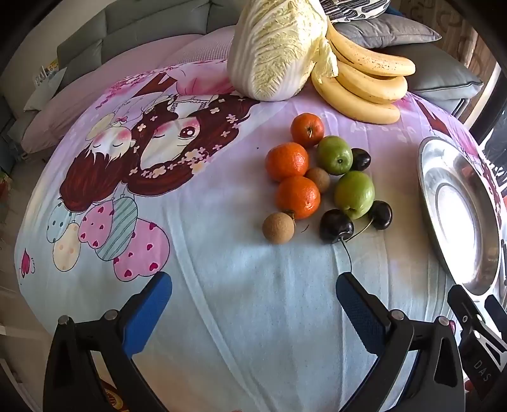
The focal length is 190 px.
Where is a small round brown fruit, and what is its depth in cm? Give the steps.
Location: (279, 228)
Opposite edges: (262, 228), (294, 228)
Size in pixels = 294 - 262 = 32 px
Actual size ~ 2.6 cm
Depth = focal length * actual size / size in pixels = 190 * 2.6 / 32 = 15.4 cm
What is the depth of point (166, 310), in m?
0.139
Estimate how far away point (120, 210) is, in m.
0.181
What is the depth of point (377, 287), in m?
0.137
